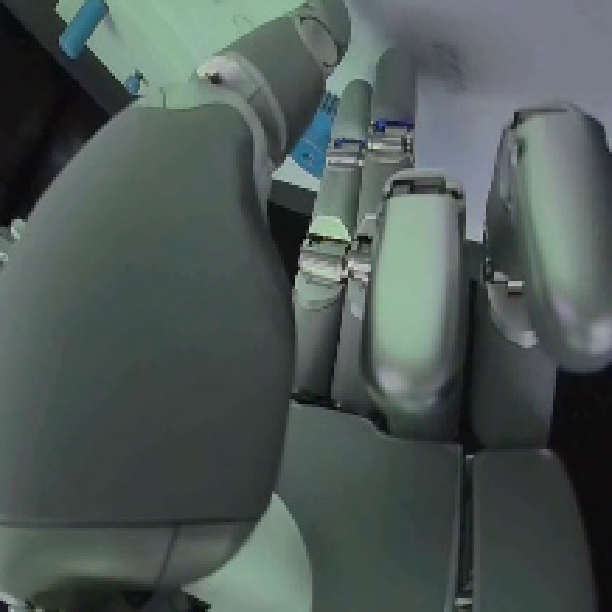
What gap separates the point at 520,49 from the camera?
10.0 cm

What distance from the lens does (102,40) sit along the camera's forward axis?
0.834 ft

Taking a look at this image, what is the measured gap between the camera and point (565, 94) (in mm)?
105

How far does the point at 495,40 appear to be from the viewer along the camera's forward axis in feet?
0.337

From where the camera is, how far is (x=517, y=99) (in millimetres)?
119

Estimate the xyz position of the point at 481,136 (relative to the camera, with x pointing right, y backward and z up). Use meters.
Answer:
(0.077, -0.148, 0.054)

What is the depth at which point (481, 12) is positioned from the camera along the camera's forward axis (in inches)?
3.79

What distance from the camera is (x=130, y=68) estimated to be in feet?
0.905

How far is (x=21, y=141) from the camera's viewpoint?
3.427 feet

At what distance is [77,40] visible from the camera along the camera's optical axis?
191 mm

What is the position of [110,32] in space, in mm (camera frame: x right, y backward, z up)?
(-150, -233, 163)

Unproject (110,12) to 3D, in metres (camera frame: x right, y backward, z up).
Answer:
(-0.132, -0.201, 0.154)
